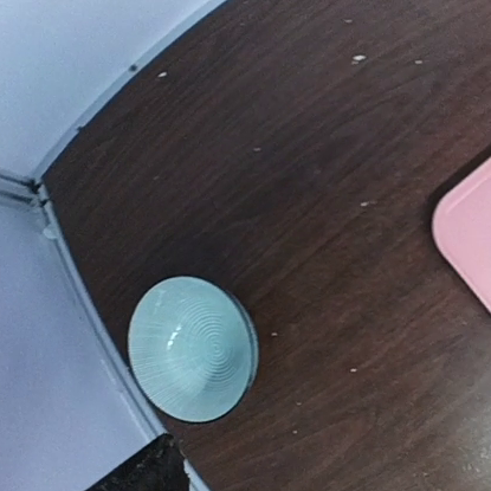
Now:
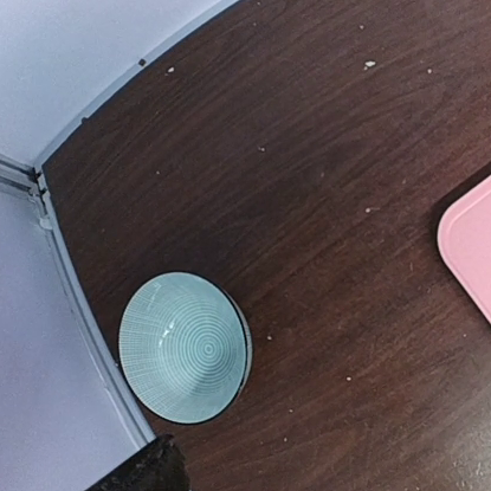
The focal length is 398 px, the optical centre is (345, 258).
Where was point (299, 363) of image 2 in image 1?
[305, 357]
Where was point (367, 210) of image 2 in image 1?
[363, 203]
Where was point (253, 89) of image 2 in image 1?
[245, 89]
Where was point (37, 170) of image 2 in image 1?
[37, 182]
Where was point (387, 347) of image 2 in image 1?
[389, 337]
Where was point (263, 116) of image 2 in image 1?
[256, 116]
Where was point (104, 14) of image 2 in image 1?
[92, 24]
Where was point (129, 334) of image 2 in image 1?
[138, 338]
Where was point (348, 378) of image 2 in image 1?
[353, 369]
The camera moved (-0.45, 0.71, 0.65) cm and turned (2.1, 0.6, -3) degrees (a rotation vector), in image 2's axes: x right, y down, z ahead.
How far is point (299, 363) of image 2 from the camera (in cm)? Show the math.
In image 1: (305, 357)
Lens distortion: small
Corrected for the turn = (305, 357) rotated by (-2.1, -0.6, 3) degrees = (295, 370)
Parallax in y = 370 - 363 = 7 px, too small to triangulate
Depth by eye ≈ 30.9 cm
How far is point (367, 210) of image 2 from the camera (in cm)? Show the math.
In image 1: (363, 203)
Lens distortion: small
Corrected for the turn = (363, 203) rotated by (-2.1, -0.6, 3) degrees = (361, 219)
Parallax in y = 219 - 210 = 9 px, too small to triangulate
Depth by eye ≈ 32.0 cm
